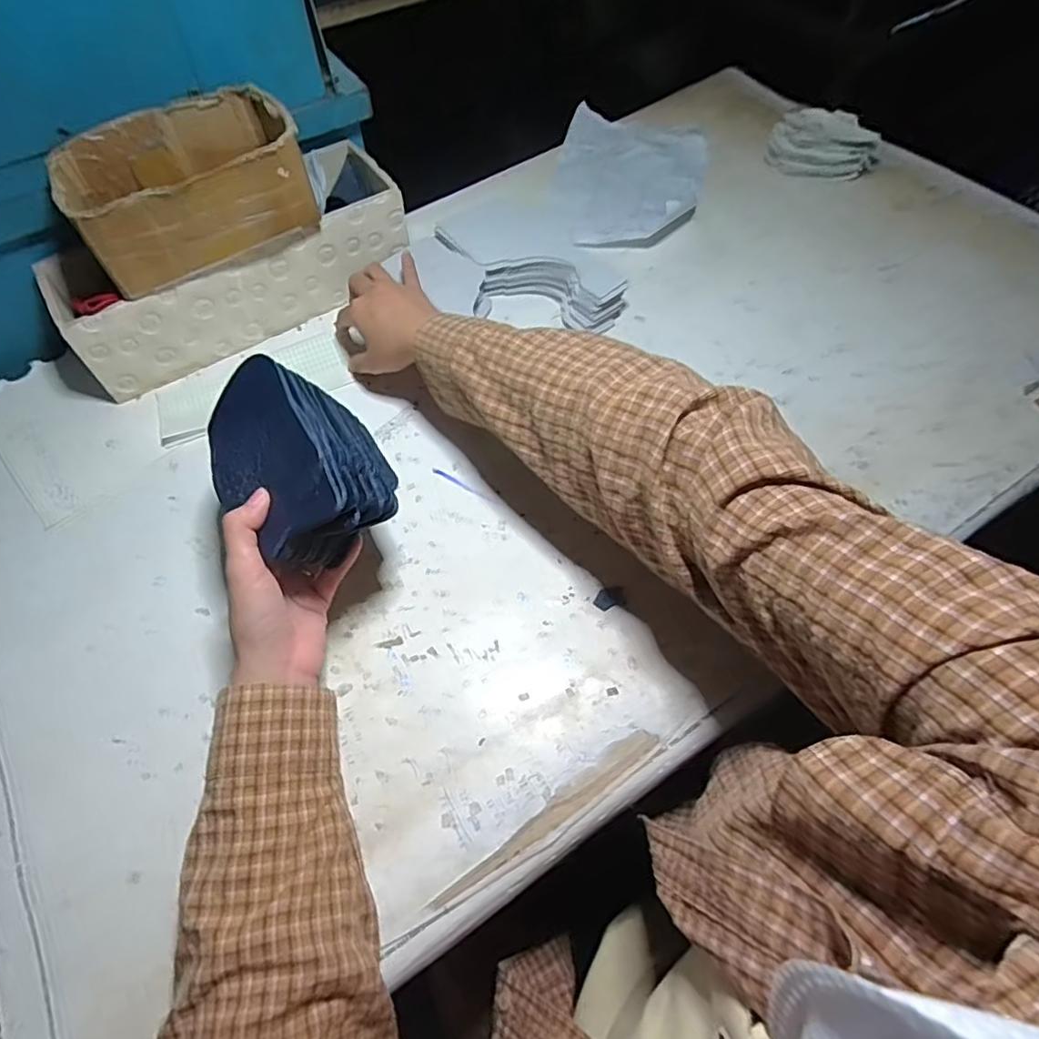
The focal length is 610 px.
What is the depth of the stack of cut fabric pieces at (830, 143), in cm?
68.0
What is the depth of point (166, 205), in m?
0.475
